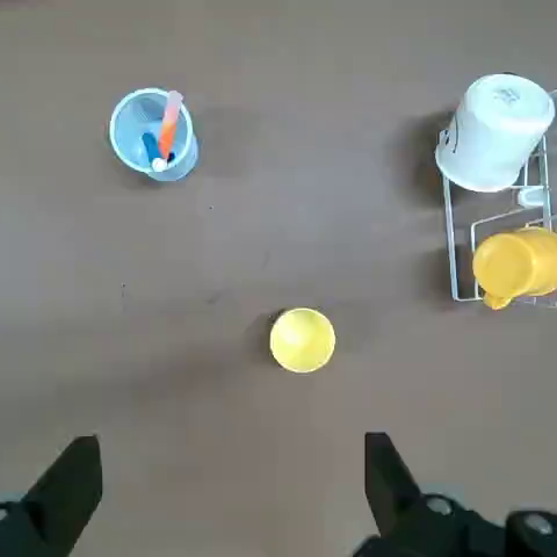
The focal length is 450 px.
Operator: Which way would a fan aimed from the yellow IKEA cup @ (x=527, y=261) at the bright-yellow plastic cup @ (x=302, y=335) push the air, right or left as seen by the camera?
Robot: left
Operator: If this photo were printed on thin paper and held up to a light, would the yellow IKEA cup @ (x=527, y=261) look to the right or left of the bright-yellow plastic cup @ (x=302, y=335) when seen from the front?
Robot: right
